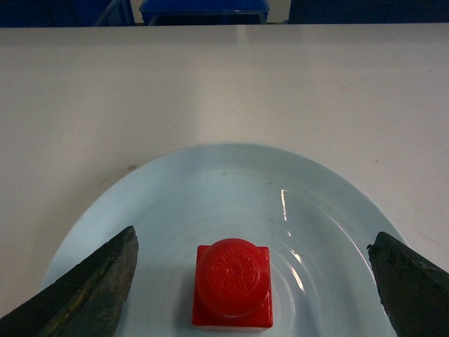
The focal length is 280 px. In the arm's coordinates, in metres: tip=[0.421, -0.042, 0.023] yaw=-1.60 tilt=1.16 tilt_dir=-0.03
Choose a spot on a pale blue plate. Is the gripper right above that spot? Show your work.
Pale blue plate: pixel (210, 190)
Going straight down, the gripper lands at: (254, 239)
Error right in the picture ~ -0.023 m
Error up in the picture ~ 0.052 m
Picture right, in the arm's axes = (cos(yaw), sin(yaw)) = (cos(-1.60), sin(-1.60)) = (-0.029, -1.000)
Picture up, in the arm's axes = (-sin(yaw), cos(yaw)) = (1.000, -0.029)
Move = error right * picture right + error up * picture up = -0.023 * (-0.029, -1.000) + 0.052 * (1.000, -0.029) = (0.053, 0.021) m
Target = tip + move = (0.421, -0.042) + (0.053, 0.021) = (0.474, -0.021) m
Distance to move = sqrt(0.053**2 + 0.021**2) = 0.057 m
Lined up (within 0.02 m)? 0.057 >= 0.02, so no
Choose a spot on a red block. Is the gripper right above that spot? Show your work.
Red block: pixel (232, 285)
Going straight down, the gripper lands at: (254, 239)
Error right in the picture ~ -0.008 m
Error up in the picture ~ -0.016 m
Picture right, in the arm's axes = (cos(yaw), sin(yaw)) = (cos(-1.60), sin(-1.60)) = (-0.029, -1.000)
Picture up, in the arm's axes = (-sin(yaw), cos(yaw)) = (1.000, -0.029)
Move = error right * picture right + error up * picture up = -0.008 * (-0.029, -1.000) + (-0.016) * (1.000, -0.029) = (-0.016, 0.008) m
Target = tip + move = (0.421, -0.042) + (-0.016, 0.008) = (0.405, -0.034) m
Distance to move = sqrt((-0.016)**2 + 0.008**2) = 0.018 m
Lined up (within 0.02 m)? 0.018 < 0.02, so yes
